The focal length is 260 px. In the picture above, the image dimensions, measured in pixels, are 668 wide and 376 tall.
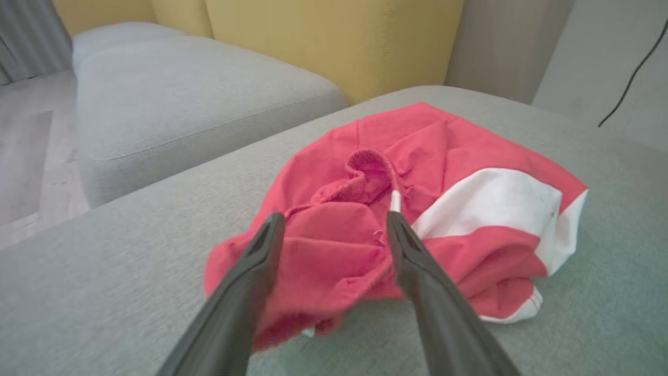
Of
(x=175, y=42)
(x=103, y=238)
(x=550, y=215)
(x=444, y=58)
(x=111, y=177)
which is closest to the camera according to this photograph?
(x=550, y=215)

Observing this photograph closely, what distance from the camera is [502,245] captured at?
0.400 feet

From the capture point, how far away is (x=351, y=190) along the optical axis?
0.526 feet

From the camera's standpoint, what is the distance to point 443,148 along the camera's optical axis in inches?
7.05

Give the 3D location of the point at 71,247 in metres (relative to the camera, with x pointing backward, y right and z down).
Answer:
(-0.197, -0.213, 0.038)

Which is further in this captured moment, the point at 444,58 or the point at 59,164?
the point at 59,164

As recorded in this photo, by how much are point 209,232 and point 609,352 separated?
0.274 metres

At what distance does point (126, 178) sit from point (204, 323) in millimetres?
461

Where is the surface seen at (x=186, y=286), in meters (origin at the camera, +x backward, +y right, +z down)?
(-0.163, -0.096, 0.056)

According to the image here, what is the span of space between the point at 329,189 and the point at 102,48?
1.419 metres

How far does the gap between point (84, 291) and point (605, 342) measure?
33.1 cm

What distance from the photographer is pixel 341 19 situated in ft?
1.971

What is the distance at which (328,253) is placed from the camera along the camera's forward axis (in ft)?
0.398

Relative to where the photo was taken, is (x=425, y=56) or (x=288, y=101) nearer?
(x=288, y=101)

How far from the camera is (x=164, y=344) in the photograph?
136 millimetres

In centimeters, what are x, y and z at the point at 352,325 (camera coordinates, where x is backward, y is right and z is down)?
(-14.4, 1.0, 7.1)

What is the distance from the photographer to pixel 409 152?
0.593ft

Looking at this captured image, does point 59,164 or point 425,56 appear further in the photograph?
point 59,164

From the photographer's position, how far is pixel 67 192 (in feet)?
2.829

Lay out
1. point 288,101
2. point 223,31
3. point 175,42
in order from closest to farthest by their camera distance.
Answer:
point 288,101
point 175,42
point 223,31

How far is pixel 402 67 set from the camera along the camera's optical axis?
0.610 meters

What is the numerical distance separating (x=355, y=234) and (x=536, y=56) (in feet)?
2.748

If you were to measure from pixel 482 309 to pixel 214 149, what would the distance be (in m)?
0.472
